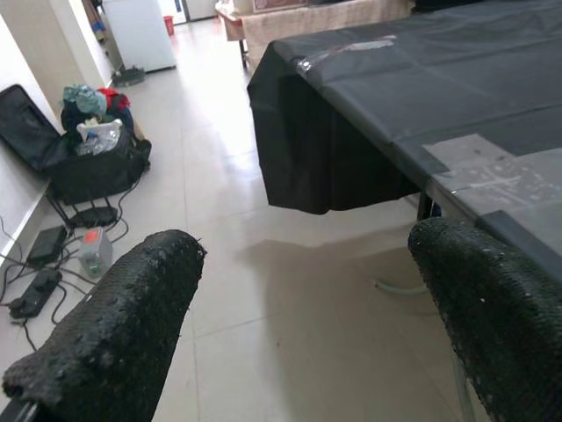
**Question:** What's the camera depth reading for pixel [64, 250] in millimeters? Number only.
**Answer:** 1320

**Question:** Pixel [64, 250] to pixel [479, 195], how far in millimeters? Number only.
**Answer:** 1440

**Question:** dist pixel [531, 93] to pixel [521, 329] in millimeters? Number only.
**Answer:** 411

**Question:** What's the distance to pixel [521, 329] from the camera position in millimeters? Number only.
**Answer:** 62

